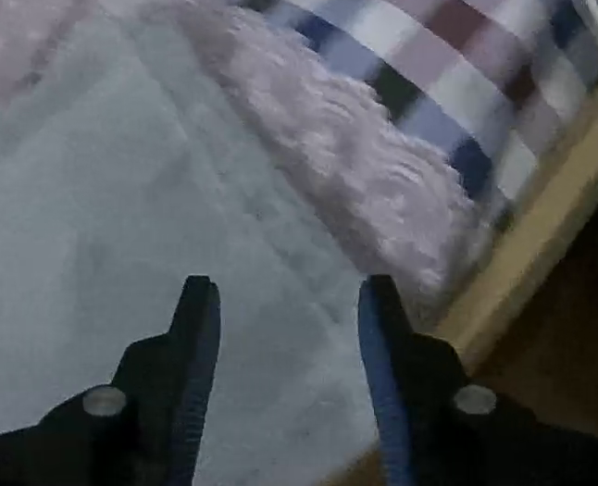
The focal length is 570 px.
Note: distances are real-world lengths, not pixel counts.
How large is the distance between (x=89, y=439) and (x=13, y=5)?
396 mm

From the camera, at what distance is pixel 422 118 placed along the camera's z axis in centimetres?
23.4

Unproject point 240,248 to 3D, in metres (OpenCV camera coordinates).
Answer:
(-0.024, 0.003, 0.233)

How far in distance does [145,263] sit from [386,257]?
0.331ft

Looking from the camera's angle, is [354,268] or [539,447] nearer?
[539,447]

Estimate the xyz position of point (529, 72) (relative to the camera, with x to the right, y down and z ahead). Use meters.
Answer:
(0.111, -0.078, 0.245)

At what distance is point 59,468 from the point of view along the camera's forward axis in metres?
0.067

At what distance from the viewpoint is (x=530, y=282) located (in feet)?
0.913

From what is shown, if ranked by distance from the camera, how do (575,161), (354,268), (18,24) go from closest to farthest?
(354,268)
(575,161)
(18,24)

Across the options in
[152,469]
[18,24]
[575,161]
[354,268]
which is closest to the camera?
[152,469]

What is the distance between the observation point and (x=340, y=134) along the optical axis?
0.786 feet

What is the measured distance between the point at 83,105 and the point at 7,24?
151 millimetres

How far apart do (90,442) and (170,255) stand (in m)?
0.168

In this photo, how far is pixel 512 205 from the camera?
0.860 feet

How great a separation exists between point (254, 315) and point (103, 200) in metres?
0.092

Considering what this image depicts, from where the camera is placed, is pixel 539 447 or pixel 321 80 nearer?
pixel 539 447

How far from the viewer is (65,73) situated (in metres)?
0.284

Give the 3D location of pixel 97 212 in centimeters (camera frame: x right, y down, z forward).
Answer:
(-9.3, -1.2, 24.9)

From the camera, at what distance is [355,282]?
0.217m

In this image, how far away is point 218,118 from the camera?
257 mm

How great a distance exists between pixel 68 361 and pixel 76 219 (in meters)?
0.067

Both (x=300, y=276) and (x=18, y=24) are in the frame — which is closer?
(x=300, y=276)

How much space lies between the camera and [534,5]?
0.236 metres
